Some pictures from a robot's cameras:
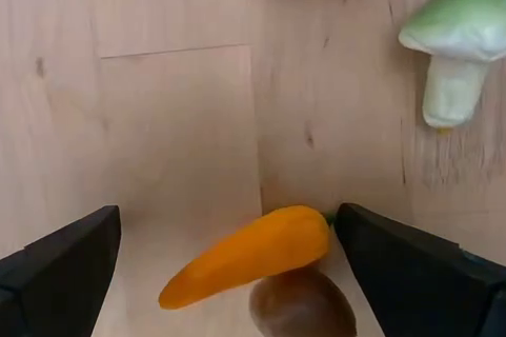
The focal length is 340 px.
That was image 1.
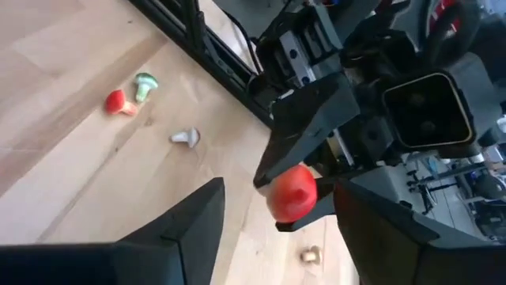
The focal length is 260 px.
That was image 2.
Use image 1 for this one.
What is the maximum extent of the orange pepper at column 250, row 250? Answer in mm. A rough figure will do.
Estimated 46 mm.
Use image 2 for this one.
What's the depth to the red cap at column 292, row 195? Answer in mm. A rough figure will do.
Somewhere near 118 mm.
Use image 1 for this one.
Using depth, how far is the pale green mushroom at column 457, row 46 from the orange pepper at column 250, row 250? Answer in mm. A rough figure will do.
Around 71 mm.
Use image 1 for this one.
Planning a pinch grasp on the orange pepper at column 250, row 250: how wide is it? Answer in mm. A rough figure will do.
About 13 mm across.
